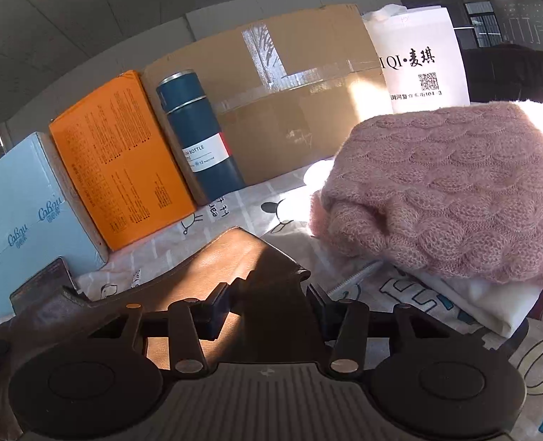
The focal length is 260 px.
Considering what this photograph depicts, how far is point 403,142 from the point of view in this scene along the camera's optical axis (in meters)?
0.163

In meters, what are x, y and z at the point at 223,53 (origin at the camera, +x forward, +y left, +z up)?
(0.371, 0.078, 0.278)

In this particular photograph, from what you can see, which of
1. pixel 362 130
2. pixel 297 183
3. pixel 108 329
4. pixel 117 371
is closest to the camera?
pixel 117 371

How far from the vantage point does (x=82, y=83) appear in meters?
2.689

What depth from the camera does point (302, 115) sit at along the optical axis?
44.0 centimetres

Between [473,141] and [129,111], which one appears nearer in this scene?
[473,141]

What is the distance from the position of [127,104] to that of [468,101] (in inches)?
28.59

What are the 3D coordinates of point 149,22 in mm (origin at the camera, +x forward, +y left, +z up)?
(2653, 1703, 2823)

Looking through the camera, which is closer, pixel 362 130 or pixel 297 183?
pixel 362 130

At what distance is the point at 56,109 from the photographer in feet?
8.648

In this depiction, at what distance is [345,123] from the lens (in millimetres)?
458

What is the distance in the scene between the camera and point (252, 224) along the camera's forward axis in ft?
0.948

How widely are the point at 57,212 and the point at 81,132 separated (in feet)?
0.487

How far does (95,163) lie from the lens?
391 mm

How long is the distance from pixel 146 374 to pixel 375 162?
17.0 cm

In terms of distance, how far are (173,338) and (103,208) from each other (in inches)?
18.18

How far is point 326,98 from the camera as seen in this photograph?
430 mm

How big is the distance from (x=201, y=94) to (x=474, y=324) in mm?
393

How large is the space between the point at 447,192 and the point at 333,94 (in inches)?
14.46

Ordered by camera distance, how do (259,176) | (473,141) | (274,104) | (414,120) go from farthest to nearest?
1. (259,176)
2. (274,104)
3. (414,120)
4. (473,141)

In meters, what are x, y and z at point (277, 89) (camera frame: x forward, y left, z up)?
(0.411, -0.011, 0.222)

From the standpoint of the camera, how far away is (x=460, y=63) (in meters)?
0.395
